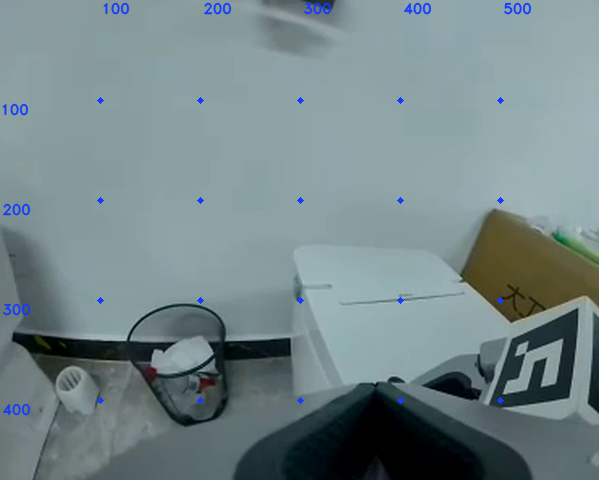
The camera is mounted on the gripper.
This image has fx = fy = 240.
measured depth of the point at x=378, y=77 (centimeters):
50.9
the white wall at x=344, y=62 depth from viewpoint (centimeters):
49.1
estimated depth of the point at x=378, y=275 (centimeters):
45.2
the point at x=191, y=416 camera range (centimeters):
56.6
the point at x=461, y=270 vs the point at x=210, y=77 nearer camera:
point at x=210, y=77
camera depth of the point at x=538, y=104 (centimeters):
52.9
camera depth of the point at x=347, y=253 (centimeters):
51.5
